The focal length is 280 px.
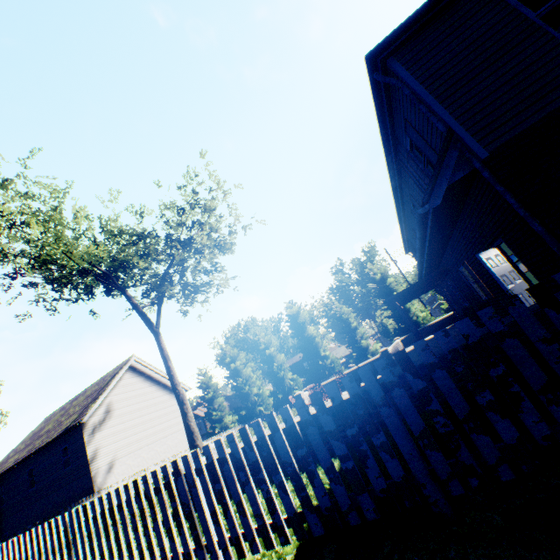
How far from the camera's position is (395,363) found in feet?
47.6

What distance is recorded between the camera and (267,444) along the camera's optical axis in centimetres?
320

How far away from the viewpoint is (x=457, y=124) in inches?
220

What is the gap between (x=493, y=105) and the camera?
5363 millimetres

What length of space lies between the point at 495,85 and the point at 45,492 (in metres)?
33.6

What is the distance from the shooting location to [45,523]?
473cm

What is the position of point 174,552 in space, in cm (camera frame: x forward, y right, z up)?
(355, -134, -345)

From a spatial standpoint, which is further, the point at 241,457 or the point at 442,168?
the point at 442,168

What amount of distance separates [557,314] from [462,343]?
3.09m

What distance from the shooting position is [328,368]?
104 ft

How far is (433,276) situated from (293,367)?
2055 inches

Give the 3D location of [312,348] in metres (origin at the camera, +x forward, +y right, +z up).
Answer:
(32.41, 3.80, -7.95)

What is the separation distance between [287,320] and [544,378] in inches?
1306

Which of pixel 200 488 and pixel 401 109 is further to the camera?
pixel 401 109

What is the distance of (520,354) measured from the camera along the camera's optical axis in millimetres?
2334

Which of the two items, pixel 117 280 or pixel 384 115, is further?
pixel 117 280

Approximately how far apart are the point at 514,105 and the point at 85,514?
10134 millimetres

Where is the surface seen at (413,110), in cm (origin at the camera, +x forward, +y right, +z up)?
(675, 322, 408)

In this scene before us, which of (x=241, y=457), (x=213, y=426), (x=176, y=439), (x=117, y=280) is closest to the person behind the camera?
(x=241, y=457)

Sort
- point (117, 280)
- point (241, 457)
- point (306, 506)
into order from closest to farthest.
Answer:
point (306, 506)
point (241, 457)
point (117, 280)

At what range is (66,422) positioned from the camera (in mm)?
22656

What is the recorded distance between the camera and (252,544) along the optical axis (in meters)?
3.12

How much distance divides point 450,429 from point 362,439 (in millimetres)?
792
